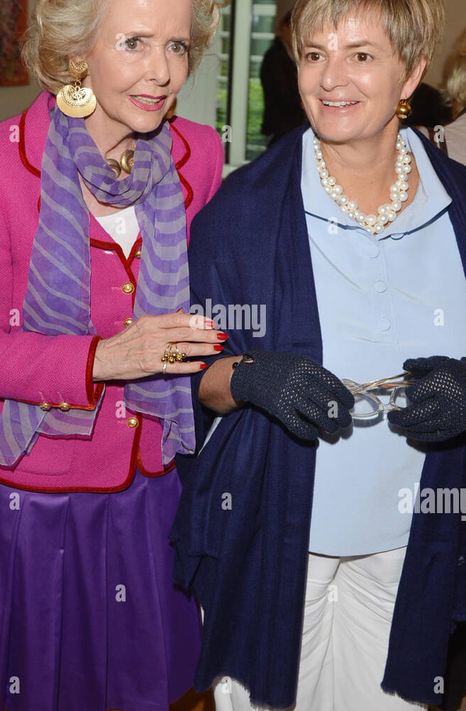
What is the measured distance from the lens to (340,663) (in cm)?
190

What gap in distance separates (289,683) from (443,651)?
0.35m

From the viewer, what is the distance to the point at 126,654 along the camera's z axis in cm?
193

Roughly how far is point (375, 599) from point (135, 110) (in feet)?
3.58

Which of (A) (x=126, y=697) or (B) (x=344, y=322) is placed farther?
(A) (x=126, y=697)

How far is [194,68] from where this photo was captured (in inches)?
70.8

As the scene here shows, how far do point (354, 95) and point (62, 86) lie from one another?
1.85 ft

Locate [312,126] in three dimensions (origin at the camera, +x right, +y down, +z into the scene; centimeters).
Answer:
(15, -44, 170)

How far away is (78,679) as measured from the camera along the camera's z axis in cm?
192

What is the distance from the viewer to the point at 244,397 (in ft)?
5.09

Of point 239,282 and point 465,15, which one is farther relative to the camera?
point 465,15

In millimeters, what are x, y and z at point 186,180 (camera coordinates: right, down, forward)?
(-98, -368, 1855)

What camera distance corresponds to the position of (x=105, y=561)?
1.87 metres

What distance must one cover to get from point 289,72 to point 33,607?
486 centimetres

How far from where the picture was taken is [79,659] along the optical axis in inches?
75.2

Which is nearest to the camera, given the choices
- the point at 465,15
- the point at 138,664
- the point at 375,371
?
the point at 375,371

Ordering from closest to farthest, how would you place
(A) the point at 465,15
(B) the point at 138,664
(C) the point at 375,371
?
(C) the point at 375,371 → (B) the point at 138,664 → (A) the point at 465,15

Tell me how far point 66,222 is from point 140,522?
653mm

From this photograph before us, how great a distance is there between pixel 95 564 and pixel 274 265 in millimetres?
740

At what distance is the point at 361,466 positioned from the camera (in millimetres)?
1690

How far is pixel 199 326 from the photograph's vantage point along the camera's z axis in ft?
5.01

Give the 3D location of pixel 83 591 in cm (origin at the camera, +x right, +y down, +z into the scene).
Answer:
(-32, 50, 187)
